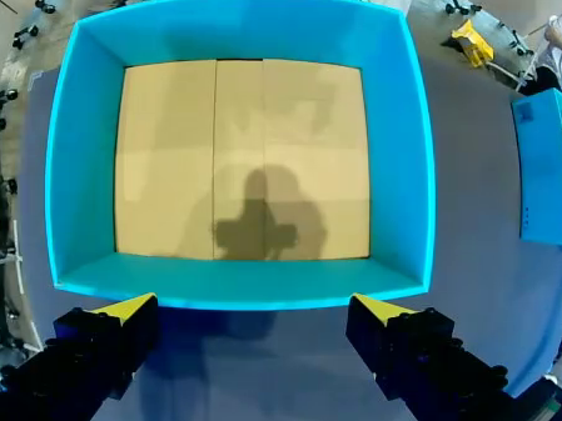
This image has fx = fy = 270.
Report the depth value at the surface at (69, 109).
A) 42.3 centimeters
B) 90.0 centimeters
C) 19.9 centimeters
C) 19.9 centimeters
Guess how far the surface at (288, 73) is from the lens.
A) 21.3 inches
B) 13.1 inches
B) 13.1 inches
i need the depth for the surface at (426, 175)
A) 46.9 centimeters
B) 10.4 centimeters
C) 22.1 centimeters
C) 22.1 centimeters
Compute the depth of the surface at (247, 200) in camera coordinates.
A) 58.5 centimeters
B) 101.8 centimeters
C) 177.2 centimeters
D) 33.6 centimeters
D) 33.6 centimeters
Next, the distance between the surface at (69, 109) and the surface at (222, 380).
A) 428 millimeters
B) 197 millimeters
A) 428 millimeters
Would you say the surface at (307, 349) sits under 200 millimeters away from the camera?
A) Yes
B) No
B) No
